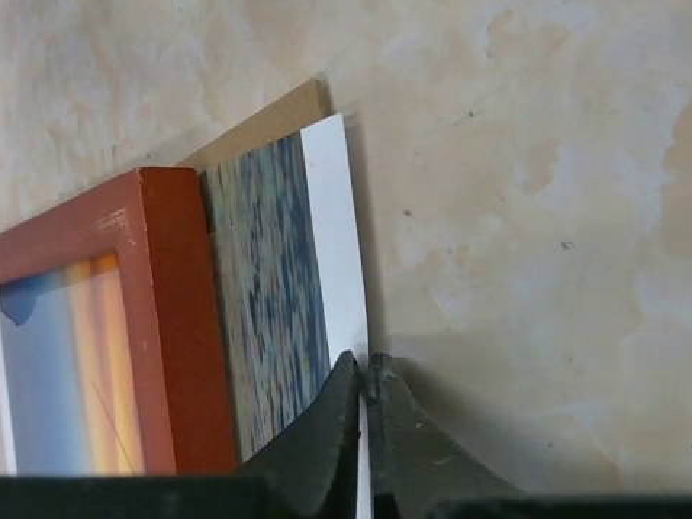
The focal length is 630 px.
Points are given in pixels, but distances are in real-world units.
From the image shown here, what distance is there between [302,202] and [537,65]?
70 millimetres

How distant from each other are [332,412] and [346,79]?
8.8 cm

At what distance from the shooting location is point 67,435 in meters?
0.29

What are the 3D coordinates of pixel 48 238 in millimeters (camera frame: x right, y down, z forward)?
(-114, -8, 244)

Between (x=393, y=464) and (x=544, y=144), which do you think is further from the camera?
(x=544, y=144)

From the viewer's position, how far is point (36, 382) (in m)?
0.32

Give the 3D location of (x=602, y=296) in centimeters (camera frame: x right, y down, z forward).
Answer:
(4.7, 0.7, 11.3)

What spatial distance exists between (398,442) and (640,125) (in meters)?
0.07

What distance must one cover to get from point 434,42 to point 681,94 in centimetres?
5.4

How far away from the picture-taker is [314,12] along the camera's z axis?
165 millimetres

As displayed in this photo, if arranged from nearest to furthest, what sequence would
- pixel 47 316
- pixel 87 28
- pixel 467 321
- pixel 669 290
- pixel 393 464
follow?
pixel 393 464
pixel 669 290
pixel 467 321
pixel 87 28
pixel 47 316

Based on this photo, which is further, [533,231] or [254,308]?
[254,308]

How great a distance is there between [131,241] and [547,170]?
0.13 meters

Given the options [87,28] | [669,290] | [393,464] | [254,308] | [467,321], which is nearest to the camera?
[393,464]

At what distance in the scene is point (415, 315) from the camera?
0.475 ft

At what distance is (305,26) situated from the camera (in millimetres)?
167

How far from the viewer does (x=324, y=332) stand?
16.4 cm

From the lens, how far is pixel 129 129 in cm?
24.1

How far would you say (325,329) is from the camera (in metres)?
0.16

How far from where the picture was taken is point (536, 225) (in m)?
0.12

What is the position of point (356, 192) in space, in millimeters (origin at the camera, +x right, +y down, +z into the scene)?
(3, -16, 156)

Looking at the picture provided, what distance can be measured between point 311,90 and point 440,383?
0.08 metres

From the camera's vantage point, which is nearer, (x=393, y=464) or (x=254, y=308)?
(x=393, y=464)
